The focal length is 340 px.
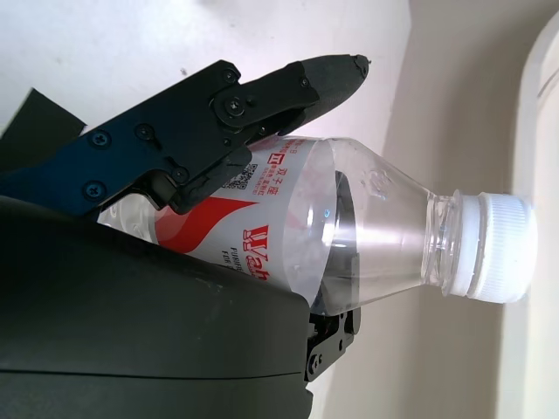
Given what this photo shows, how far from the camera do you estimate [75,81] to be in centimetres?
17.4

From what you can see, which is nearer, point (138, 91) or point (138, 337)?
point (138, 337)

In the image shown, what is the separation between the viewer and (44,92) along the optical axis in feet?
0.535

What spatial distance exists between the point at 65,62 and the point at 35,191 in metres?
0.142

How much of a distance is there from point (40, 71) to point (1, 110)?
0.026 metres

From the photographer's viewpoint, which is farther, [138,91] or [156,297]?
[138,91]

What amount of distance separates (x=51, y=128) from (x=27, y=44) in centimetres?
3.7

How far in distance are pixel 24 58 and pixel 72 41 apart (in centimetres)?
2.5

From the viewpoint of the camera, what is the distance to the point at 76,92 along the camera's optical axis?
6.92 inches

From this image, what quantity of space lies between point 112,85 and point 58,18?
1.47 inches

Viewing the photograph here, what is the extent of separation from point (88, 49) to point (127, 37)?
2.6 centimetres

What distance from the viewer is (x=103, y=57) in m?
0.185

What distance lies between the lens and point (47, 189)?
0.064m

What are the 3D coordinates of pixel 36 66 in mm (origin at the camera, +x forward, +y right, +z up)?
(159, -117, 67)

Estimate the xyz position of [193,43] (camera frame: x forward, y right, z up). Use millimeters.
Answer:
(241, -66, 118)

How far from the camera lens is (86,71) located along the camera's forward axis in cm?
17.8

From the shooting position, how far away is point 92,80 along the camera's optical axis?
0.182 m

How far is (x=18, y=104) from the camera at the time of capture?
0.154m

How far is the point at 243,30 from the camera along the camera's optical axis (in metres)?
0.288

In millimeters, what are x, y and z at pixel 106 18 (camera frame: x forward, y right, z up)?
(184, -97, 104)
